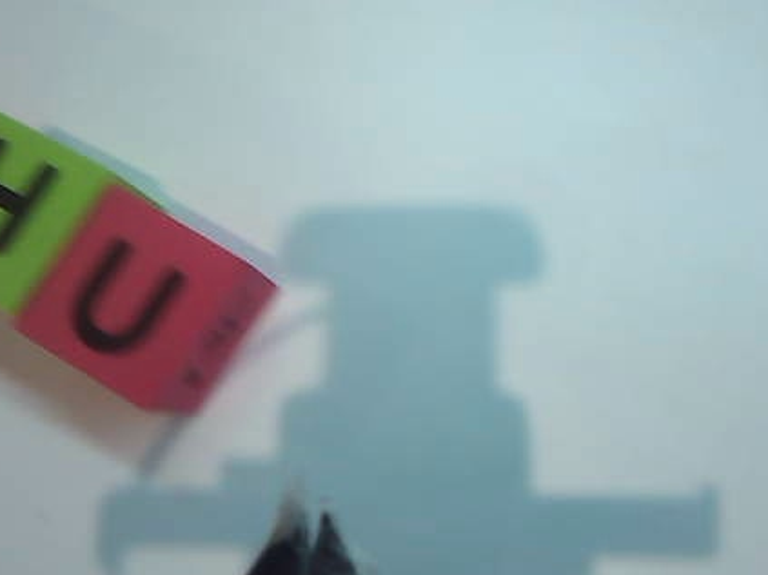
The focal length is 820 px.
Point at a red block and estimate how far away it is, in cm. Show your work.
Pixel: (146, 303)
Edge pixels: (65, 253), (227, 356)
Span in the image = sqrt((227 - 65)^2 + (356 - 253)^2) = 192 px
True span ≈ 5.8 cm
Distance from the camera = focal length * true span / span in the image = 820 * 5.8 / 192 = 24.8 cm
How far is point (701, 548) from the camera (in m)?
0.256
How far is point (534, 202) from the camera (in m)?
0.287
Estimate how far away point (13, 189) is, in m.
0.250
